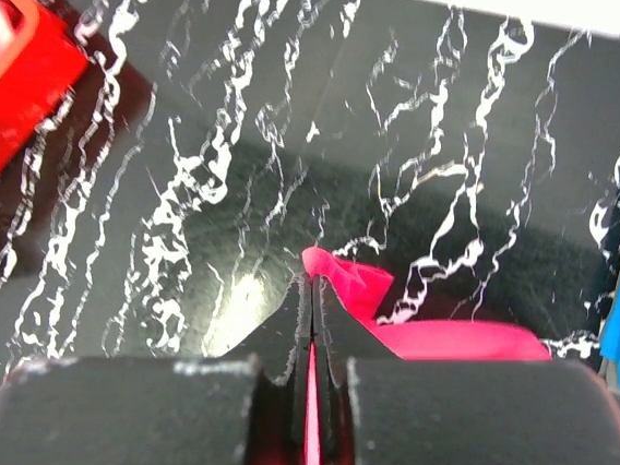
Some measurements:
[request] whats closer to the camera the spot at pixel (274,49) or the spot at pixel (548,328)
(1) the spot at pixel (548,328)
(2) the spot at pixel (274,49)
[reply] 1
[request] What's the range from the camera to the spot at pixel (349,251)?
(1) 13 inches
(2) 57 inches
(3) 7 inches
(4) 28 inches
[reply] 1
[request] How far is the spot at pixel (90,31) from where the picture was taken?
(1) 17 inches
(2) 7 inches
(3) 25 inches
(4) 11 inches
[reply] 1
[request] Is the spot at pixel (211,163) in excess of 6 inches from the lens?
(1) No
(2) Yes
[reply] 2
